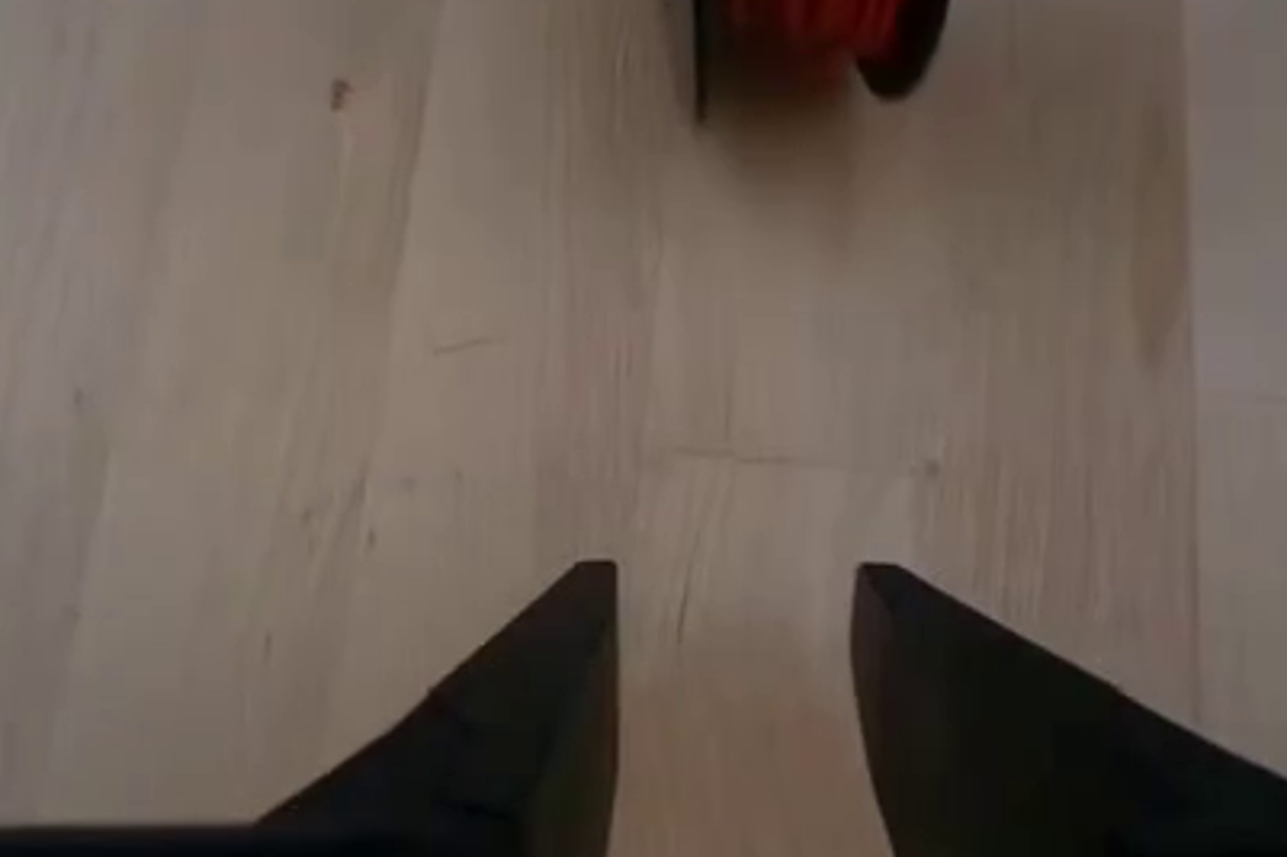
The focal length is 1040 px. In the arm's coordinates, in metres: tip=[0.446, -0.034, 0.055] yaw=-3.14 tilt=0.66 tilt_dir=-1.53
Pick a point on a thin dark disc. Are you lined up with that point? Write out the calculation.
Thin dark disc: at (890, 72)
Where the gripper would land if lowered vertically: (725, 659)
Gap right in the image ≈ 0.026 m
Gap up in the image ≈ 0.086 m
Image right, in the arm's axes = (cos(yaw), sin(yaw)) = (cos(-3.14), sin(-3.14)) = (-1.000, -0.002)
Image up, in the arm's axes = (-sin(yaw), cos(yaw)) = (0.002, -1.000)
Move = gap right × image right + gap up × image up = 0.026 × (-1.000, -0.002) + 0.086 × (0.002, -1.000) = (-0.026, -0.086) m
New position = tip + move = (0.446, -0.034) + (-0.026, -0.086) = (0.420, -0.120) m
Length of the move = √((-0.026)² + (-0.086)²) = 0.090 m
Lined up (within 0.02 m)? 0.090 ≥ 0.02, so no
